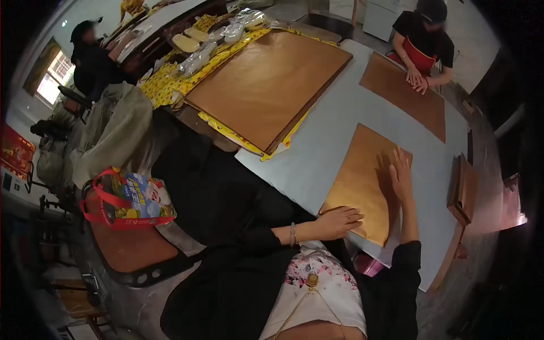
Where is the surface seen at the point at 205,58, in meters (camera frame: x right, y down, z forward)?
(-0.305, -0.571, 0.691)

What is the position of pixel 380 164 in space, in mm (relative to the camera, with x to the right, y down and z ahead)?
(380, -28, 493)

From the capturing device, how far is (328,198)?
0.487m

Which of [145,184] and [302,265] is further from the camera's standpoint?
[145,184]

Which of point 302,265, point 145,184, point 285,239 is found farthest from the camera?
point 145,184

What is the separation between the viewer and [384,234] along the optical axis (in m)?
0.428

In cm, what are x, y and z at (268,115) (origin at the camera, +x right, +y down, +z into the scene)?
(0.8, -20.0, 58.4)

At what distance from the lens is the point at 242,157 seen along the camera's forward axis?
1.860 feet

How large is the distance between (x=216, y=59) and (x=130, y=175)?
0.658m

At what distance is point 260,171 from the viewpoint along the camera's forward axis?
0.549 meters

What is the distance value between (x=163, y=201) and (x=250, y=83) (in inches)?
22.72

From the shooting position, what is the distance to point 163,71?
33.42 inches

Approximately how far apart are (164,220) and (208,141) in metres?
0.344

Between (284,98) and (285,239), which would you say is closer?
(285,239)

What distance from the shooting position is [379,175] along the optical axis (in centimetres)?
48.9

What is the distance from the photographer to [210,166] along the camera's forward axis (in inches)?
24.67

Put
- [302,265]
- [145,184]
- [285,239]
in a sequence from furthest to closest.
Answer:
[145,184], [285,239], [302,265]

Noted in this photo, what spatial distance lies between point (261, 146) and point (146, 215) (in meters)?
0.452

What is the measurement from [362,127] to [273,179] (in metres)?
0.369

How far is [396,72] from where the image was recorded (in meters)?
0.608

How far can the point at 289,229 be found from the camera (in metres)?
0.412

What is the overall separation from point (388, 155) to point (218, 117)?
0.642 m

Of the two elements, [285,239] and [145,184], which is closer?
[285,239]
